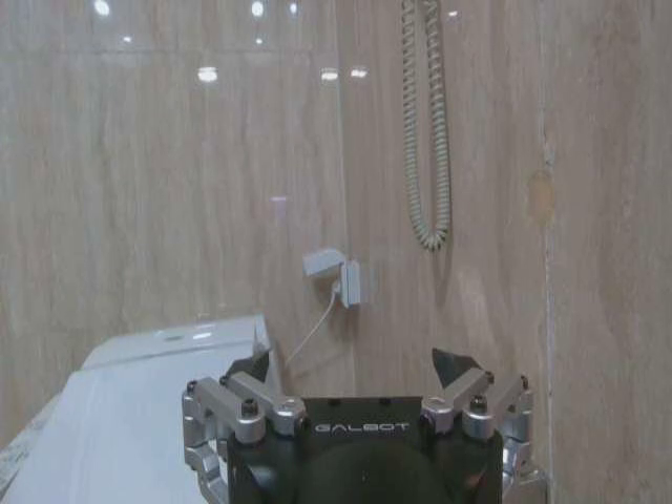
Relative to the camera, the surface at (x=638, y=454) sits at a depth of 21 centimetres.
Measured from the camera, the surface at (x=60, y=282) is 93 centimetres away.
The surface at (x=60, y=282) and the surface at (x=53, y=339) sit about 12 centimetres from each other.
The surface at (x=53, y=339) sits 92 centimetres from the camera.
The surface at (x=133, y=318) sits 96 centimetres from the camera.
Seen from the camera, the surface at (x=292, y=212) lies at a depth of 104 centimetres.
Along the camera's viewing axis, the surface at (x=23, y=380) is 91 centimetres out.
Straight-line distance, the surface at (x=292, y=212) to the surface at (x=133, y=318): 51 centimetres.
